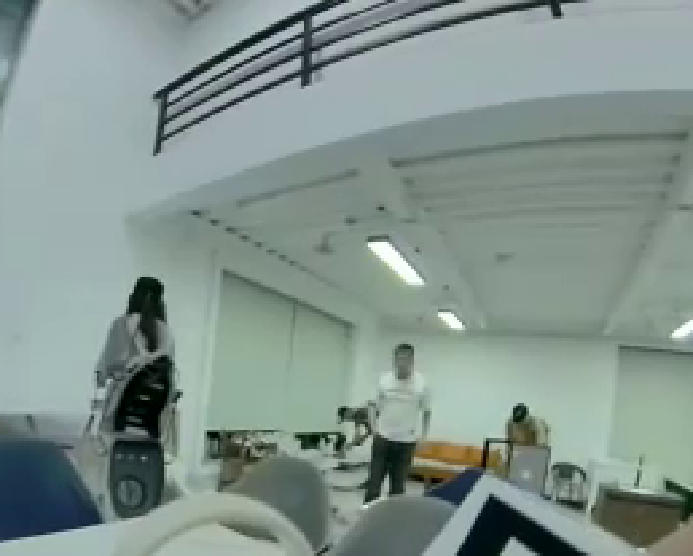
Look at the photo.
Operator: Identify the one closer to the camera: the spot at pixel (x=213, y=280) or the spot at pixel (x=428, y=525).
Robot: the spot at pixel (x=428, y=525)
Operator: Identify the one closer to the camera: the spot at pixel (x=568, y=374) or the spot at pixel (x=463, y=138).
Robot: the spot at pixel (x=463, y=138)
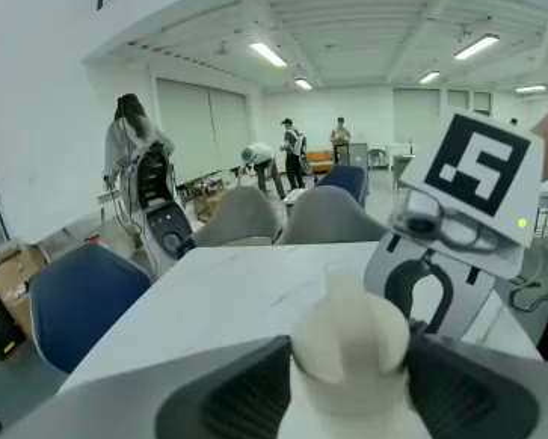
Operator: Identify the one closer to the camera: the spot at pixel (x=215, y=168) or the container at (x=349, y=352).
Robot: the container at (x=349, y=352)
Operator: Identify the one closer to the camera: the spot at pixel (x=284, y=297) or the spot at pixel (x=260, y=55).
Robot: the spot at pixel (x=284, y=297)
